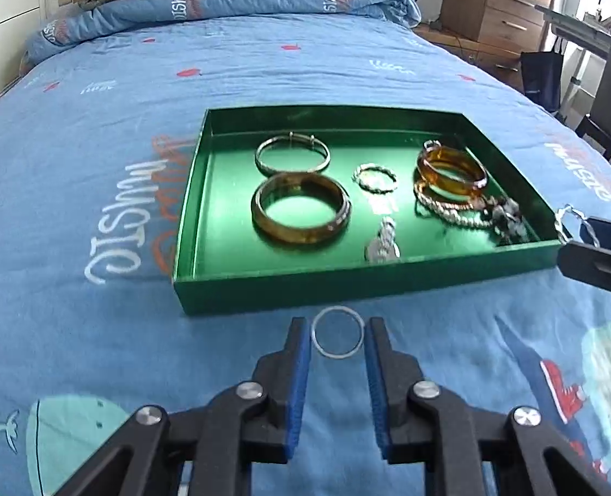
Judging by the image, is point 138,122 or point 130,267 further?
point 138,122

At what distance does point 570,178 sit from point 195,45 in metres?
0.802

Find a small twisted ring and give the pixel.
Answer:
(376,177)

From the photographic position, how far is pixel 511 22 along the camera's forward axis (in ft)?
4.029

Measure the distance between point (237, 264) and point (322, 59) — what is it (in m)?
0.523

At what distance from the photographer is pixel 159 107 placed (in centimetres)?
39.8

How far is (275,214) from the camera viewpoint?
0.259 metres

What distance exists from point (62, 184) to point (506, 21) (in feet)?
6.455

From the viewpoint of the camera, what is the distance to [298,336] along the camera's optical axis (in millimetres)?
108

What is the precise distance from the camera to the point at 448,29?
147.9 cm

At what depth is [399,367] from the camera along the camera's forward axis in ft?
0.288

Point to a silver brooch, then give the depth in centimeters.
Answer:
(382,244), 22.1 centimeters

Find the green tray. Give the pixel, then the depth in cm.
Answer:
(289, 281), 18.6 cm

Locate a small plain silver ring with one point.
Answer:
[338,354]

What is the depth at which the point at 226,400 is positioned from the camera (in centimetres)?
7.6

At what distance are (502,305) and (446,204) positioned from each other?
0.340 ft

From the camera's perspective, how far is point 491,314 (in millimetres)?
203

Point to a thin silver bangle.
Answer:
(291, 153)

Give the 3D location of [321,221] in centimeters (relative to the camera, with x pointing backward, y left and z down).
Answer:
(-25.6, -1.2, -2.0)

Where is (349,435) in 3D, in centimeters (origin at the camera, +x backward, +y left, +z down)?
(-15.7, -2.1, 10.0)

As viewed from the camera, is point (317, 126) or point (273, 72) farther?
point (273, 72)

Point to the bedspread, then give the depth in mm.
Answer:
(72, 307), 195 mm
